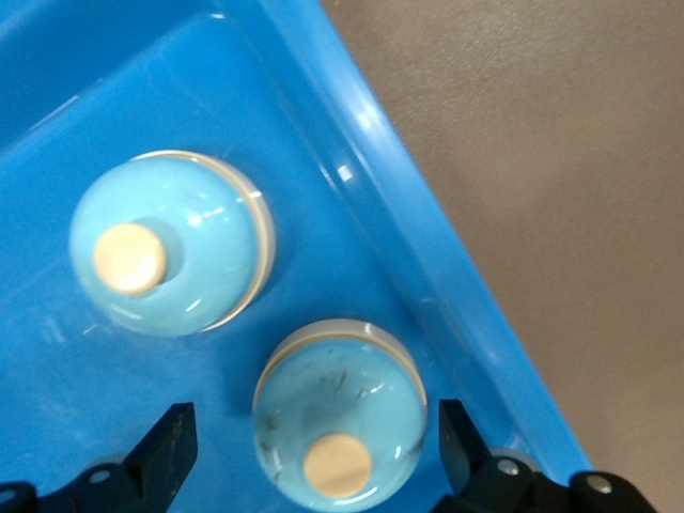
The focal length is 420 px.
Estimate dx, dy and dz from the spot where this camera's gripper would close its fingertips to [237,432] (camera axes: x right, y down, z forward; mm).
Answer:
(-33, 12, 5)

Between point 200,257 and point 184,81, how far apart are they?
0.232 ft

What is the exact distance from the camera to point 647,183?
15.0 centimetres

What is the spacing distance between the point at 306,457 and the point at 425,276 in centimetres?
6.9

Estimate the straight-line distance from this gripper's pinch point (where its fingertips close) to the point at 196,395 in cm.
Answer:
5.0

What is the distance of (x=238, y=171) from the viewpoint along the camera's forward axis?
5.78 inches

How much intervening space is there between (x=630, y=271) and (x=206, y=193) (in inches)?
6.09

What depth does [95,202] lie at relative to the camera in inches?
4.73

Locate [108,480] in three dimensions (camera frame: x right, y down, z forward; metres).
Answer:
(-0.059, 0.055, 0.102)

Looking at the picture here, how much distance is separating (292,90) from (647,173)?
13.1cm

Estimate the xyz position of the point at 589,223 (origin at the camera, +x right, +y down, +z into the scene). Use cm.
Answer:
(9.1, -1.3, 15.3)

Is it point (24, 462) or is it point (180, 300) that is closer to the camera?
point (180, 300)

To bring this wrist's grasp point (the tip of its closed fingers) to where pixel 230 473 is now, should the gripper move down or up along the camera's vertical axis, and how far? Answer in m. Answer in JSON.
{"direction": "down", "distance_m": 0.030}

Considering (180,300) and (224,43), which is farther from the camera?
(224,43)

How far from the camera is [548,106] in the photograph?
14.7cm

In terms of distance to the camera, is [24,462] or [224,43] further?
[24,462]

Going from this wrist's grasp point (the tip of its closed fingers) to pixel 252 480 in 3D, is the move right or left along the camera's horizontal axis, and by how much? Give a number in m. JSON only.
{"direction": "left", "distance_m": 0.027}

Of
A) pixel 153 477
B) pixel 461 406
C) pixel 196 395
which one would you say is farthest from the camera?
pixel 196 395

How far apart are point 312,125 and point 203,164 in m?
0.038

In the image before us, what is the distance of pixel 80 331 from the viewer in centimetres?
16.4

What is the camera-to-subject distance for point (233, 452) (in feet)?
0.558

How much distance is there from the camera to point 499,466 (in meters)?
0.104

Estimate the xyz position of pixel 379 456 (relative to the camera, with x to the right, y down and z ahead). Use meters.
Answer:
(0.011, 0.064, 0.132)

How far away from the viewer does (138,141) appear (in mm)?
152

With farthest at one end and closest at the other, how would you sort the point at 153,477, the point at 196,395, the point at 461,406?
the point at 196,395 → the point at 461,406 → the point at 153,477

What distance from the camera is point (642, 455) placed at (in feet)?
0.546

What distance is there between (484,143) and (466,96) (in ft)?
0.059
